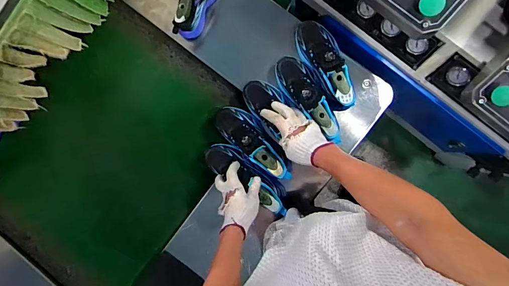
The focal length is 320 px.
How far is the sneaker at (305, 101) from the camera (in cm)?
76.4
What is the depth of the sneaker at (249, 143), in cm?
78.4
